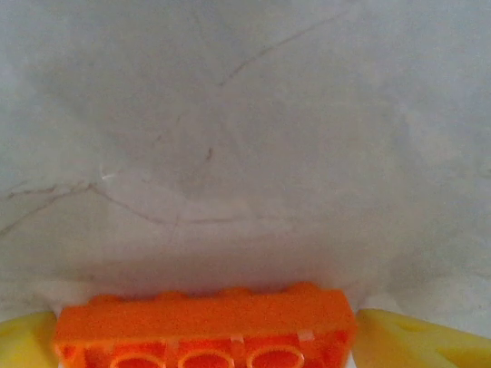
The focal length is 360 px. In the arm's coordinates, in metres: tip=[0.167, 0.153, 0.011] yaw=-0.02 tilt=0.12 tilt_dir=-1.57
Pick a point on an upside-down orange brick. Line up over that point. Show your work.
Upside-down orange brick: pixel (203, 343)
Going straight down, the gripper lands at: (204, 329)
Offset right in the picture ≈ 0.000 m
Offset up in the picture ≈ 0.008 m (measured parallel to the ground, though from here the point appears below the landing spot)
Picture right, in the arm's axes = (cos(yaw), sin(yaw)) = (cos(-0.02), sin(-0.02)) = (1.000, -0.020)
Picture up, in the arm's axes = (-sin(yaw), cos(yaw)) = (0.020, 1.000)
Move = offset right × picture right + offset up × picture up = 0.000 × (1.000, -0.020) + 0.008 × (0.020, 1.000) = (0.000, 0.008) m
Target = tip + move = (0.167, 0.153) + (0.000, 0.008) = (0.167, 0.161) m
Distance to move = √(0.000² + 0.008²) = 0.008 m
Lined up already (within 0.02 m)? 0.008 < 0.02, so yes
